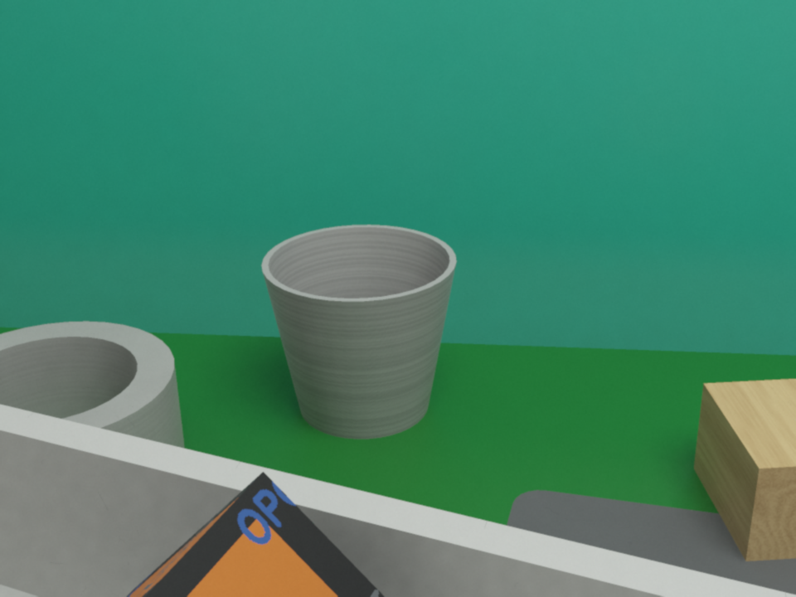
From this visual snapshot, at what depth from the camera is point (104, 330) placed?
1.660 ft

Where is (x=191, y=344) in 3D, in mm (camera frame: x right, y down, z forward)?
(-113, 25, 596)

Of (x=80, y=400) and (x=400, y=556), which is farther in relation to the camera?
(x=80, y=400)

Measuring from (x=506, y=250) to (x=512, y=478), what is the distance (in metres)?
0.23

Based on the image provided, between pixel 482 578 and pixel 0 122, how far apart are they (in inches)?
19.25

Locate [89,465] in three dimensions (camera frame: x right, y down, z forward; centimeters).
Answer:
(-10.3, 5.6, 36.5)

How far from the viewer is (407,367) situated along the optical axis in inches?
19.30

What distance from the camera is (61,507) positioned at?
380 mm

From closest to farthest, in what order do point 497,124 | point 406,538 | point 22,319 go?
point 406,538
point 497,124
point 22,319

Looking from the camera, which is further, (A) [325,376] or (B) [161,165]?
(B) [161,165]

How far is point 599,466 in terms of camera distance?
0.48 m

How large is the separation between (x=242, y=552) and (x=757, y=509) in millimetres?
222

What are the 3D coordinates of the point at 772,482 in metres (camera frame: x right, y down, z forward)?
(0.140, 0.069, 0.406)

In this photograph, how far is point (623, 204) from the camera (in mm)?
653

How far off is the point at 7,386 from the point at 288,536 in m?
0.26

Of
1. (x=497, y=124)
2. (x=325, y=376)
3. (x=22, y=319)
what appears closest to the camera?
(x=325, y=376)

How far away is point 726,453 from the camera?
1.433 feet

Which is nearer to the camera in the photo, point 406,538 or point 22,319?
point 406,538

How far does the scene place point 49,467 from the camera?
0.37 meters

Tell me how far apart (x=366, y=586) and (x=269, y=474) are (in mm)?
67

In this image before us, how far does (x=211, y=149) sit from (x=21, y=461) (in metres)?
0.33

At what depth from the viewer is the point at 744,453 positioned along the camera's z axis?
1.370 ft

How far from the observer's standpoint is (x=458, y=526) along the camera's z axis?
12.68 inches
